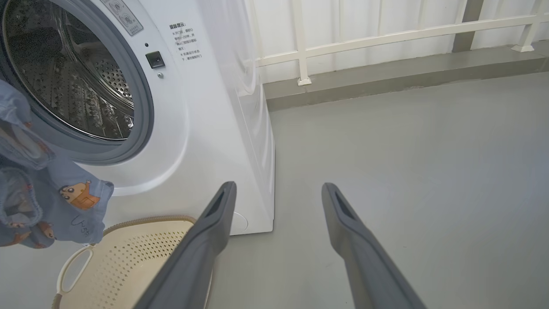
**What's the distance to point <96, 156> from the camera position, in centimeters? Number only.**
42.8

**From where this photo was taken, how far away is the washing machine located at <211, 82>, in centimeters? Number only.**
31.7

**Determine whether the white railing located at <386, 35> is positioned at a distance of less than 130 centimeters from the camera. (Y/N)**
Y

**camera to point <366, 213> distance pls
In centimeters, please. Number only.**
54.7

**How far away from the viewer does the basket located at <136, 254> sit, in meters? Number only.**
0.557

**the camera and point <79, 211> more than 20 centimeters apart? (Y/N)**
Y

